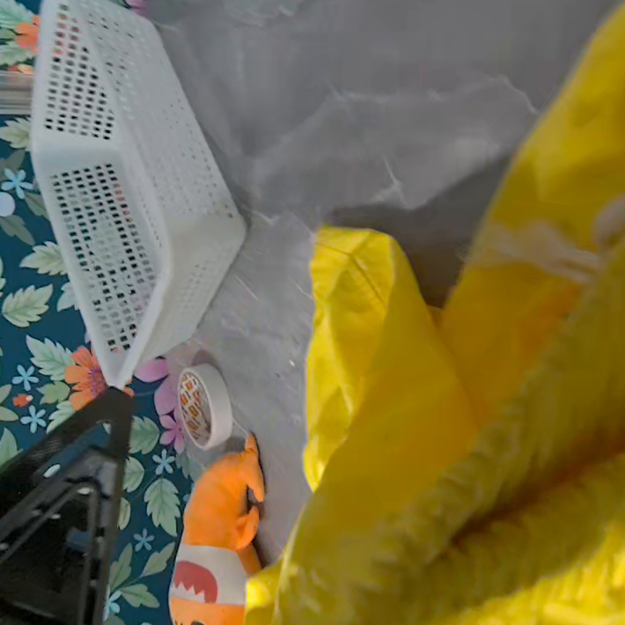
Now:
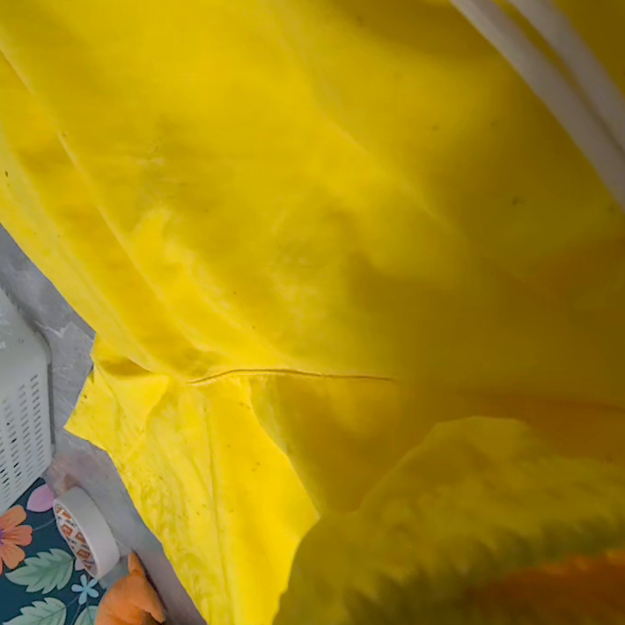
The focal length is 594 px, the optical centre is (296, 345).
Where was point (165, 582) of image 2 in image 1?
[276, 467]
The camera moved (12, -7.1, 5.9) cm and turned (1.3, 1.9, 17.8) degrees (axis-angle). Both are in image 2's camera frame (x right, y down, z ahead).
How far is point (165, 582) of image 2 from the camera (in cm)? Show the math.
In image 1: (276, 467)
Lens distortion: small, but non-square pixels can throw off triangulation
Depth ≈ 54.2 cm
